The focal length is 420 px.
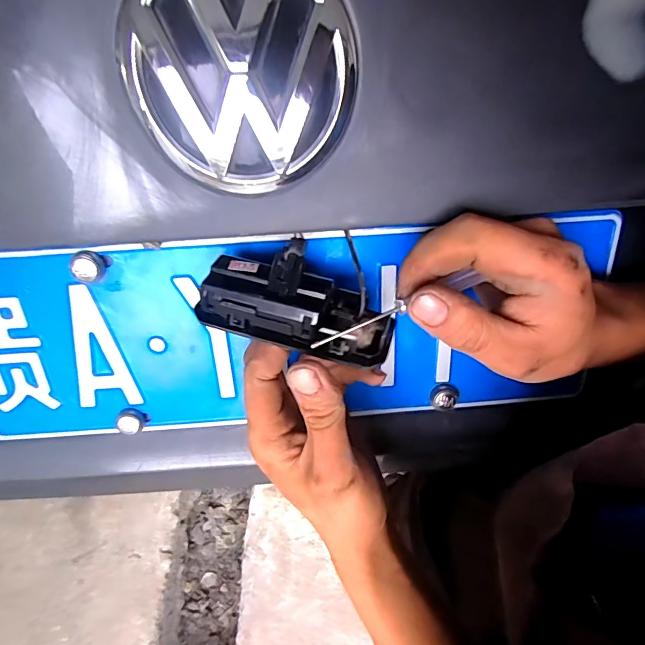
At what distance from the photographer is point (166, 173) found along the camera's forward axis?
178mm

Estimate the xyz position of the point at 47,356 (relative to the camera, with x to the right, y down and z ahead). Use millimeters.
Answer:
(-182, 22, 280)

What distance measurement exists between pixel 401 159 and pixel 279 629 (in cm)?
139.6

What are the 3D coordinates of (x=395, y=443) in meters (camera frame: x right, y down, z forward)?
(0.056, 0.093, 0.325)

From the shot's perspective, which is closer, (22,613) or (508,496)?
(508,496)

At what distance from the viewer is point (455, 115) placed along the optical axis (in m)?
0.172

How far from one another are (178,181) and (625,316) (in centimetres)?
24.0

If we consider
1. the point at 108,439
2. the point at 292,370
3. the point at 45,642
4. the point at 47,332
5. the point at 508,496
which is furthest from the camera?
the point at 45,642

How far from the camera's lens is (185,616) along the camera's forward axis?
1.405 m

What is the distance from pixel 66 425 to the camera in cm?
30.2

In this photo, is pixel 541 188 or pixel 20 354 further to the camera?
pixel 20 354

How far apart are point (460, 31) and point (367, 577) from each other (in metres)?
0.263

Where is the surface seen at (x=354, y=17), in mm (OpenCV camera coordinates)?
(12, -114, 158)

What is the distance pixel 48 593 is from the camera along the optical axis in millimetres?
1213

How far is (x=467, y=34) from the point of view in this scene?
16.2 cm

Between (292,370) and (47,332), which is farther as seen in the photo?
(47,332)

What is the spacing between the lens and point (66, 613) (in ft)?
3.943

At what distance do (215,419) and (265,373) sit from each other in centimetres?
9.3

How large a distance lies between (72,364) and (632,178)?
0.335 metres

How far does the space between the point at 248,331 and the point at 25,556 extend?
1518 millimetres

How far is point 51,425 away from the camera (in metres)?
0.301

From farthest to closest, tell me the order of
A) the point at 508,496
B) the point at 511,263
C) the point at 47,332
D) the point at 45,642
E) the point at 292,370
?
the point at 45,642 → the point at 47,332 → the point at 508,496 → the point at 292,370 → the point at 511,263

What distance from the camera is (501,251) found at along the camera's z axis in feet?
0.576
